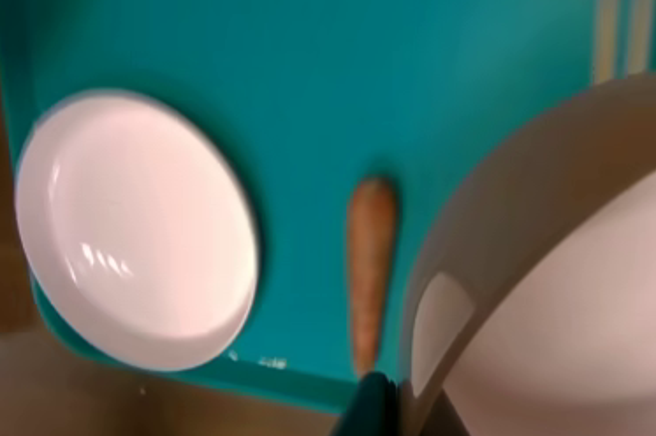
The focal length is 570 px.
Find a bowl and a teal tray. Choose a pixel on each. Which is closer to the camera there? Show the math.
Bowl: at (134, 222), depth ~ 38.1 cm
Teal tray: at (354, 25), depth ~ 31.1 cm
Depths: 31.1 < 38.1
Answer: teal tray
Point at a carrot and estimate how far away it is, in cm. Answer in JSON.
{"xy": [373, 206], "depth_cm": 30.8}
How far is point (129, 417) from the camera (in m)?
0.440
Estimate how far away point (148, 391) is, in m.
0.426
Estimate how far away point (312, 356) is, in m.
0.374
